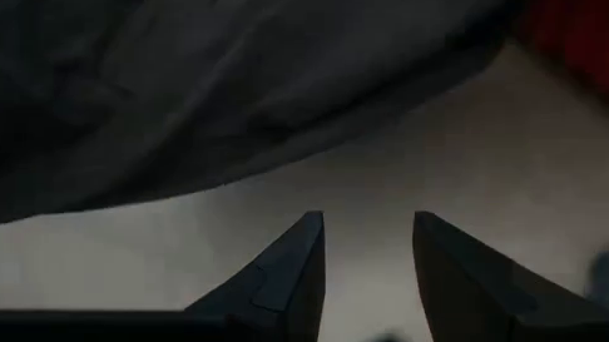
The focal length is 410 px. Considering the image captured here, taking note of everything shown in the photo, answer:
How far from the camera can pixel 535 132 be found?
372 millimetres

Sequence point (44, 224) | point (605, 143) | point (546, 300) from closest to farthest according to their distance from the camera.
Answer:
point (546, 300) < point (605, 143) < point (44, 224)

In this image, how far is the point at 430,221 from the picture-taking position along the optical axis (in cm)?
9.7

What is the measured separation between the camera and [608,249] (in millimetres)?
307

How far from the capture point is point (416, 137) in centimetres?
41.4

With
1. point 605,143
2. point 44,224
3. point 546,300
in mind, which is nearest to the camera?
point 546,300

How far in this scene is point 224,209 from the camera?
457mm

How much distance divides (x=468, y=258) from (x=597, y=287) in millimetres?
301

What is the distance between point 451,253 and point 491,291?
15mm

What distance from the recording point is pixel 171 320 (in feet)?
0.117

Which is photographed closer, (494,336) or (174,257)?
(494,336)

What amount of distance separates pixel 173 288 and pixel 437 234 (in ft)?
1.309

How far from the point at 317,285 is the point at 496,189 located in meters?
0.316

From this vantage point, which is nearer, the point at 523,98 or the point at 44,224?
the point at 523,98

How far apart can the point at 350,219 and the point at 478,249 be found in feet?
1.050

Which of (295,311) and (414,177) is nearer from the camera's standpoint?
(295,311)

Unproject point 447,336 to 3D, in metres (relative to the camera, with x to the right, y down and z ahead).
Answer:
(0.029, 0.034, 0.082)

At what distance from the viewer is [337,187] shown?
0.420 metres

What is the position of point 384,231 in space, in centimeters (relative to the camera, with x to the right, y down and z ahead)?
(7.5, 5.6, 38.0)

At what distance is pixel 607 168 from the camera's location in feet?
1.096

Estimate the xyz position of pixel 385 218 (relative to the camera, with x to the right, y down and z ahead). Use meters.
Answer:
(0.078, 0.045, 0.386)

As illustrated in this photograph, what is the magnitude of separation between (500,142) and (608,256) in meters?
0.131

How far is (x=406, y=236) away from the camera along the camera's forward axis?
37.1 cm
